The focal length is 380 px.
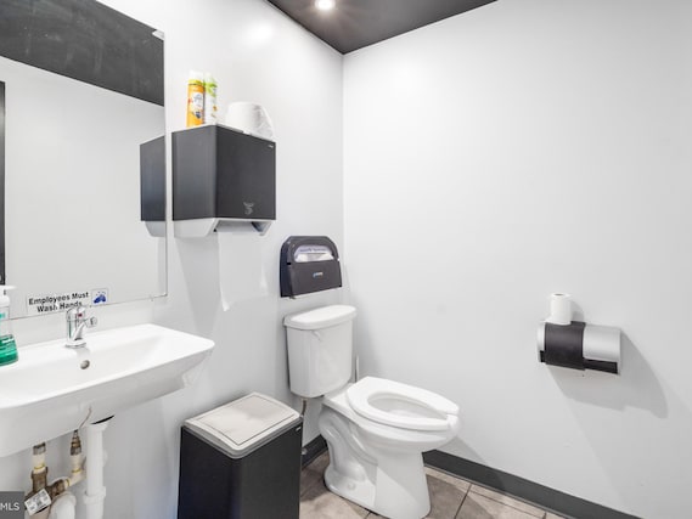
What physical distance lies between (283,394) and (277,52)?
1.69 metres

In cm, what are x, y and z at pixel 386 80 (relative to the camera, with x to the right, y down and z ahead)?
(22, -101, 214)

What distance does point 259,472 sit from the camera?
4.15 ft

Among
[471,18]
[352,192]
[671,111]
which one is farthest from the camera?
[352,192]

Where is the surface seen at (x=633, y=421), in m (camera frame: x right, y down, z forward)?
(1.16, 0.66, 1.58)

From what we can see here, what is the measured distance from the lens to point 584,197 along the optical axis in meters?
1.66

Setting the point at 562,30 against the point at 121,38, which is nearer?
the point at 121,38

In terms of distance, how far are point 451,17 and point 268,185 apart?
1.34 metres

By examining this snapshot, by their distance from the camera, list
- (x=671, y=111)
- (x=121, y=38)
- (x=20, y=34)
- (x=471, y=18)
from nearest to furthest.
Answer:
(x=20, y=34)
(x=121, y=38)
(x=671, y=111)
(x=471, y=18)

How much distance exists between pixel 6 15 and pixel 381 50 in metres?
1.72

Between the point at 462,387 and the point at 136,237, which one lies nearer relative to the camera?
the point at 136,237

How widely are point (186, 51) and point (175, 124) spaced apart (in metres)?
0.29

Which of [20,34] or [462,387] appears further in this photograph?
[462,387]

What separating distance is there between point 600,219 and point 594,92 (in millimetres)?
533

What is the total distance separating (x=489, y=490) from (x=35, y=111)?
7.78ft

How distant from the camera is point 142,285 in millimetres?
1260

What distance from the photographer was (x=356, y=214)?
228cm

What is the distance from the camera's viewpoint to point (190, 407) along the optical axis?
55.7 inches

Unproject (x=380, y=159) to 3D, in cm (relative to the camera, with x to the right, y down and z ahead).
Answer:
(19, -58, 218)

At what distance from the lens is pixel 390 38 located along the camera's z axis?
6.94 ft

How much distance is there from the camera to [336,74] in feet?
7.37

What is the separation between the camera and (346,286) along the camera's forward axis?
232 centimetres

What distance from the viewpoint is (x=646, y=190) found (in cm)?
155
